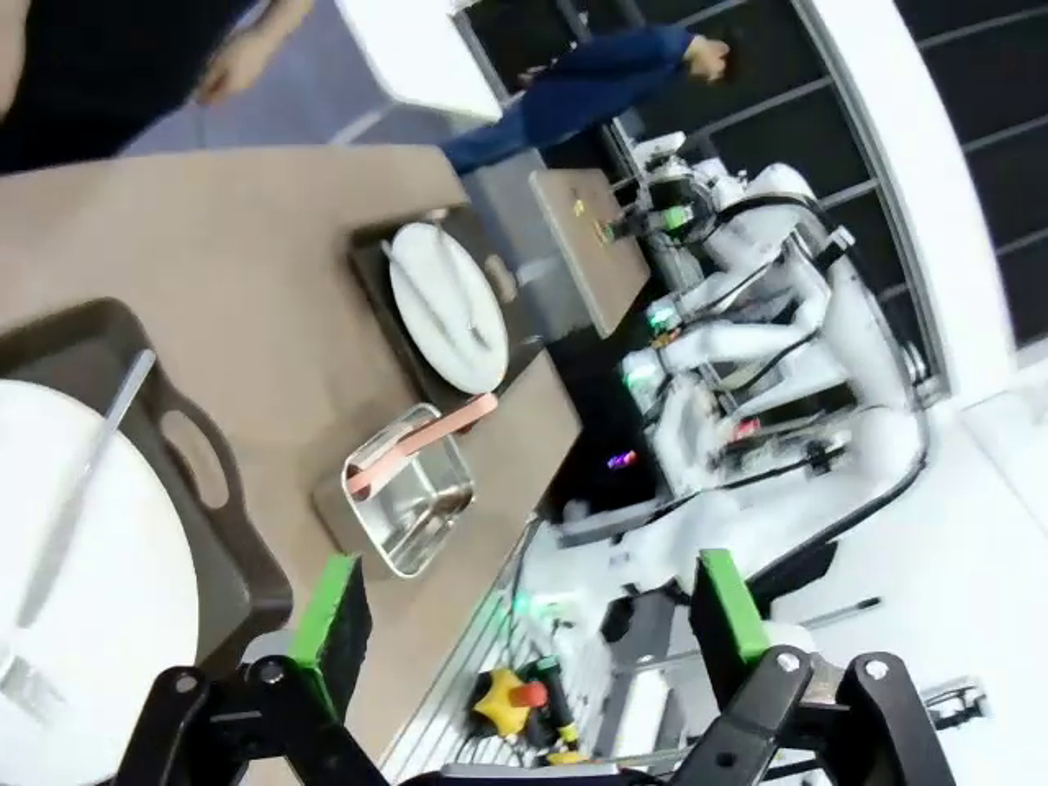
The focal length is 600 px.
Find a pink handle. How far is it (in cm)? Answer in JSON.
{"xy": [365, 482], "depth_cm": 52.0}
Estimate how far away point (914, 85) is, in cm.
308.2
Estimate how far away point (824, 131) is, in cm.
368.7
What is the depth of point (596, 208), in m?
2.360
